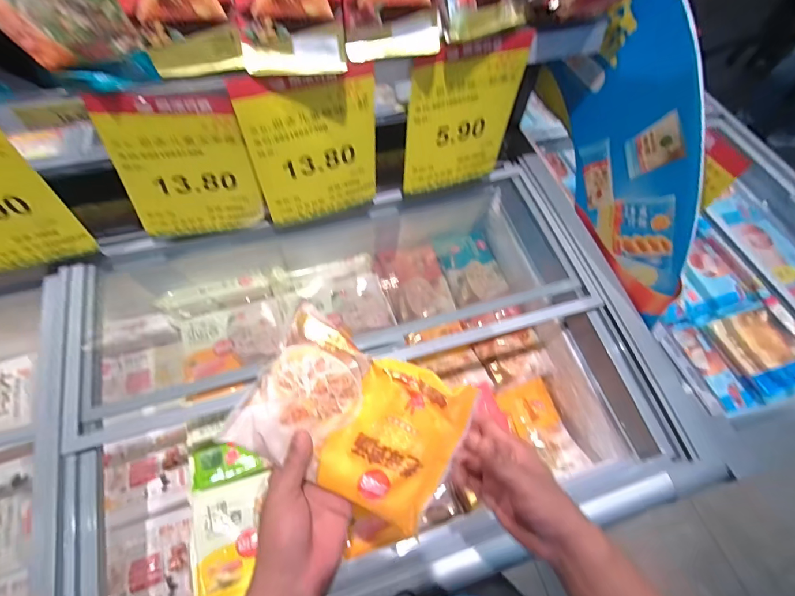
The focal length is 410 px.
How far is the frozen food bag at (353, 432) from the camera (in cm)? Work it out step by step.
Edges: (261, 375), (448, 471)
Real size ≈ 21.2 cm
Size in pixels = √((448 - 261)² + (471 - 375)²) = 210 px
Depth = focal length × real size / size in pixels = 410 × 21.2 / 210 = 41.4 cm
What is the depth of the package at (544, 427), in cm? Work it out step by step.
Edges: (513, 383), (569, 475)
Real size ≈ 24.3 cm
Size in pixels = √((569 - 513)² + (475 - 383)²) = 108 px
Depth = focal length × real size / size in pixels = 410 × 24.3 / 108 = 92.2 cm
